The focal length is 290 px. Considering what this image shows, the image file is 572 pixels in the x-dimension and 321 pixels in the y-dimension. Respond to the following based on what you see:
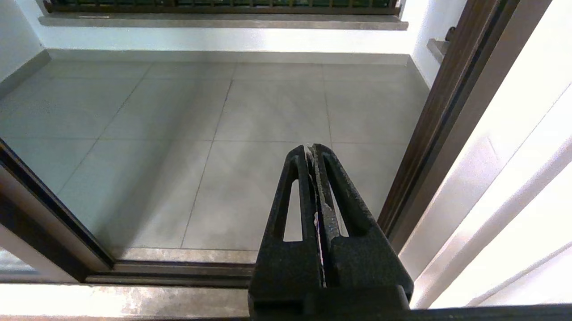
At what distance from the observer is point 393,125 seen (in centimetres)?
156.8

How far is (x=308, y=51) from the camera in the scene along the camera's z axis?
2.06m

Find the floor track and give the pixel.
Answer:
(178,267)

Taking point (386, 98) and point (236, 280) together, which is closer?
point (236, 280)

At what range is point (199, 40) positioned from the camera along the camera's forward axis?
2074 mm

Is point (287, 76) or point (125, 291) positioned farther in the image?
point (287, 76)

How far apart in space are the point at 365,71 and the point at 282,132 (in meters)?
0.81

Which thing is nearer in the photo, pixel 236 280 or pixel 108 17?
pixel 236 280

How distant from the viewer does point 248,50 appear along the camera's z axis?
2095 millimetres

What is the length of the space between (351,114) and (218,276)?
1084 mm

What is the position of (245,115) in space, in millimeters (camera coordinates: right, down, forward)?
(-243, -265, 1651)

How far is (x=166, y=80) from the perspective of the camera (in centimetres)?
190.5

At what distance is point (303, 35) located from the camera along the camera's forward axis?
6.511ft

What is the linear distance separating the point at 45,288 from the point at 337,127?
1.46 meters

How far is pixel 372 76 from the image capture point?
1.90 m

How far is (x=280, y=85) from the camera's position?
1846mm

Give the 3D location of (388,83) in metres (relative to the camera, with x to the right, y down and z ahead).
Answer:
(0.642, -0.500, 1.842)

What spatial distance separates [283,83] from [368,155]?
773 mm
